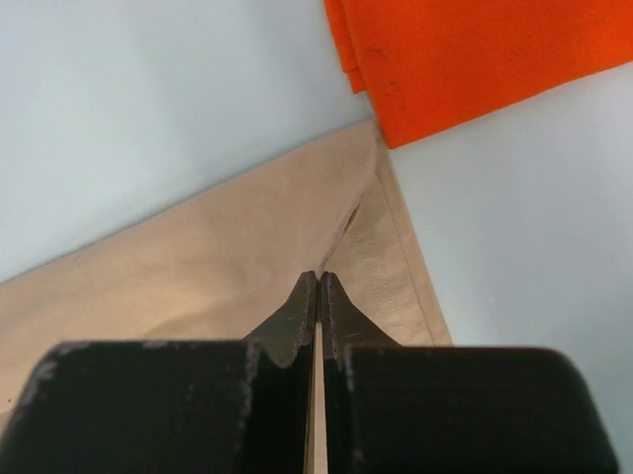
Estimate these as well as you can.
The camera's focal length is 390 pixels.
* **camera depth of the point at <174, 313>:** 26 centimetres
* **d(the point at <292, 148>, the point at <320, 32>):** 5 centimetres
* **distance camera to the point at <292, 148>:** 19 centimetres
* **measured depth of the point at <127, 286>:** 26 centimetres
* **lens-to-point at <335, 89> distance:** 18 centimetres
* **estimated depth of the point at <205, 155>:** 19 centimetres
